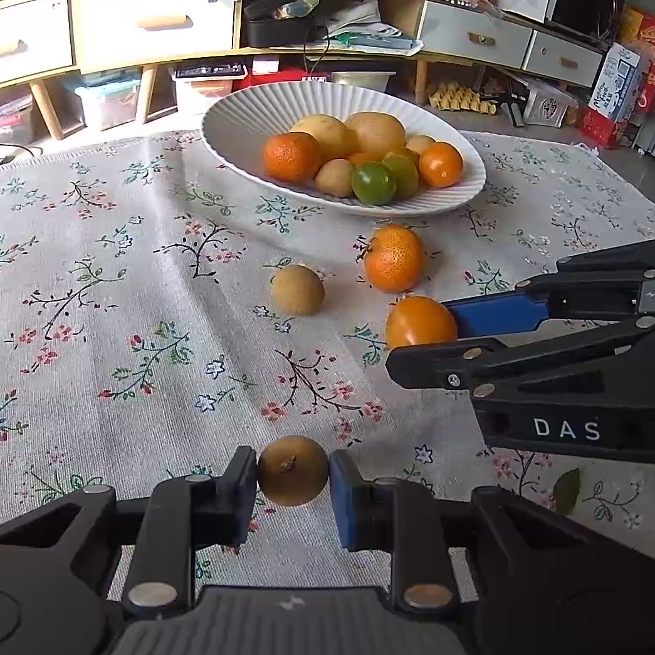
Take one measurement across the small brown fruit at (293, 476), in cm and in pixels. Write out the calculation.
Physical size ≈ 2.3 cm
Edge pixels: (293, 436), (293, 506)
Apparent size = 506 − 436 = 70 px
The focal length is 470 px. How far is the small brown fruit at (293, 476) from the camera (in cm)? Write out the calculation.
Depth = focal length × physical size / apparent size = 470 × 2.3 / 70 = 15.4 cm
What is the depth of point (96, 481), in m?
0.168
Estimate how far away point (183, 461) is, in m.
0.180
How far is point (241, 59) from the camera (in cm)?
102.8
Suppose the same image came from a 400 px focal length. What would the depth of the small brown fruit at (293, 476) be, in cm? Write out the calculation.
Depth = focal length × physical size / apparent size = 400 × 2.3 / 70 = 13.1 cm
